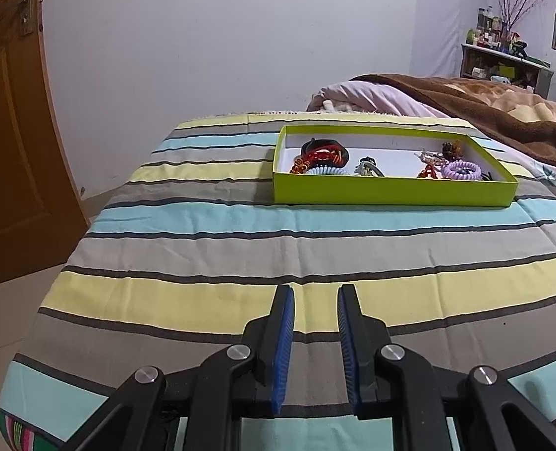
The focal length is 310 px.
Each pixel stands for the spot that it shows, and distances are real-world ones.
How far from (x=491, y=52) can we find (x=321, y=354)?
2.66 meters

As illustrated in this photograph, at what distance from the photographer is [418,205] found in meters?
0.29

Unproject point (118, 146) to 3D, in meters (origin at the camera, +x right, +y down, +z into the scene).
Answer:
(-0.719, -0.336, 1.190)

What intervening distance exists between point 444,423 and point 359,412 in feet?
0.08

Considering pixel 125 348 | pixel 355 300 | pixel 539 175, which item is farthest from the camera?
pixel 539 175

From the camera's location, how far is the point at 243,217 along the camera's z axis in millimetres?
291

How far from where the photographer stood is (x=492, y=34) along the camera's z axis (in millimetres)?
1724

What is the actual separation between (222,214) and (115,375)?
183 mm

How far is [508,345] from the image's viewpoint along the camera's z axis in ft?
0.50

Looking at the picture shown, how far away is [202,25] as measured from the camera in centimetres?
106.9

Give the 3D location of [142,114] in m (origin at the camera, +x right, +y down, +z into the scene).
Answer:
(-0.602, -0.470, 1.171)

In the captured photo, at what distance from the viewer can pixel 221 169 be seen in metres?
0.38

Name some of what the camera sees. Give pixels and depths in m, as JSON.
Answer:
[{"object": "striped cloth", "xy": [224, 243], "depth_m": 0.262}]

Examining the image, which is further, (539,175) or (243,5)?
(243,5)

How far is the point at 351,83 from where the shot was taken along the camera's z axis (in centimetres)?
78.2

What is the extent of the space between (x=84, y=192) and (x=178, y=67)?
70.1 cm

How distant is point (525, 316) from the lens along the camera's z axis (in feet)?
0.55

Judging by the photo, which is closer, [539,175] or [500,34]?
[539,175]
